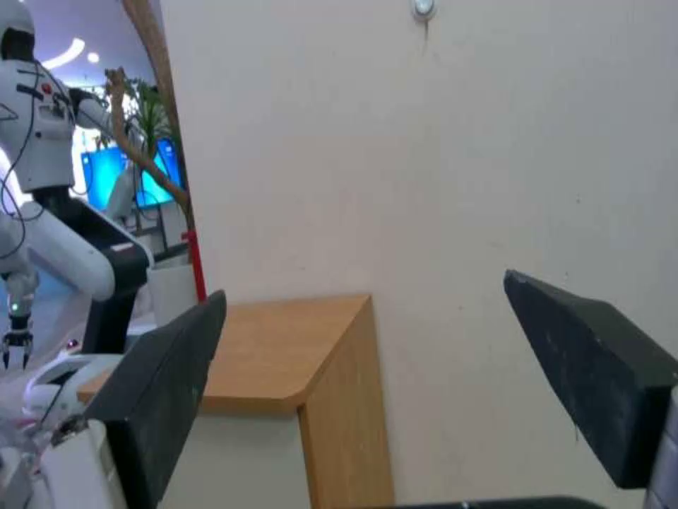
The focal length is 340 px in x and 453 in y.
Calculate the distance from the point at 443,218 to the wall located at 452,156. [millimeters] -> 87
Judge whether the point at 383,84 lies more than 400 mm away from the camera. -> Yes.
Could you estimate how far the point at 513,244 is from the camera? [millimeters] -> 622
